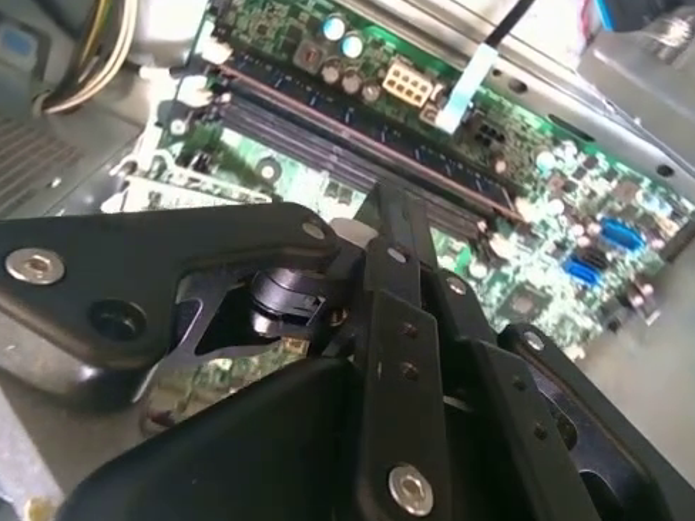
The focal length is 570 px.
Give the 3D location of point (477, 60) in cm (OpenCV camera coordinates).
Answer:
(5.1, -7.9, 21.5)

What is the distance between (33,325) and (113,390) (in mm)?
12

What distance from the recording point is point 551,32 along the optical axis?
0.234m

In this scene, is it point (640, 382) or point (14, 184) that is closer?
point (14, 184)

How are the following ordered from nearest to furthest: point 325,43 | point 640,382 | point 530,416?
1. point 530,416
2. point 325,43
3. point 640,382

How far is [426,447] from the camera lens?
70 millimetres

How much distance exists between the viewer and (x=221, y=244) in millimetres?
96

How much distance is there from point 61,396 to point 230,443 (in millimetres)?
20

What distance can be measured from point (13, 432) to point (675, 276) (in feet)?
0.925

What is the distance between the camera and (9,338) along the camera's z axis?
0.066 meters

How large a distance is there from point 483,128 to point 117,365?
0.198 m

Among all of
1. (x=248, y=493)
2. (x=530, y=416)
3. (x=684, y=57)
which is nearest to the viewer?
(x=248, y=493)

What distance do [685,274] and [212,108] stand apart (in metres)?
0.231

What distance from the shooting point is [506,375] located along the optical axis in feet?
0.299

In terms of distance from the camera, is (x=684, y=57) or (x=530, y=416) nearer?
(x=530, y=416)

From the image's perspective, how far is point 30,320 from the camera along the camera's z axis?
0.214ft

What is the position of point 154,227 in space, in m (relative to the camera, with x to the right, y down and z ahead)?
(-0.030, -0.005, 0.090)

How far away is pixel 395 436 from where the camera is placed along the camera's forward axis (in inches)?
2.74

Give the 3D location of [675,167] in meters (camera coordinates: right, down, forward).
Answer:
(0.156, -0.044, 0.257)

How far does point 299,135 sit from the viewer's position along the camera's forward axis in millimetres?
245

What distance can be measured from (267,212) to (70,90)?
0.171m

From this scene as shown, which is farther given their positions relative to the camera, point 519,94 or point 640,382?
point 640,382

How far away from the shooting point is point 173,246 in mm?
88
